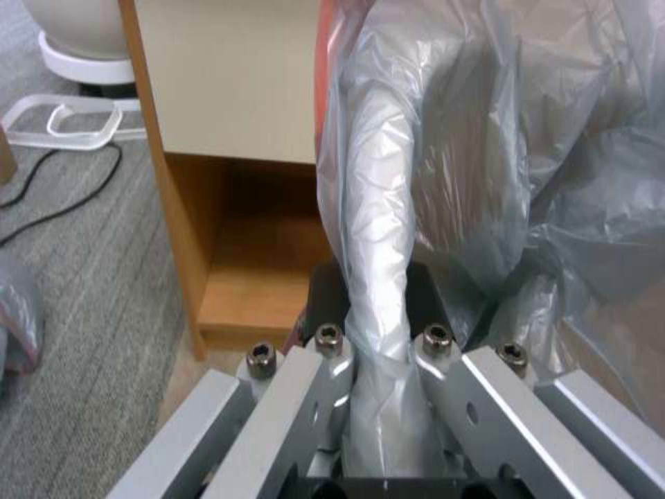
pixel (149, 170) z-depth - 77 centimetres
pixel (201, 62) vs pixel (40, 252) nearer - Pixel (201, 62)
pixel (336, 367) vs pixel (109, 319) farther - Pixel (109, 319)
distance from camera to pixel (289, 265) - 55 centimetres
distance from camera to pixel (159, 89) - 30 centimetres
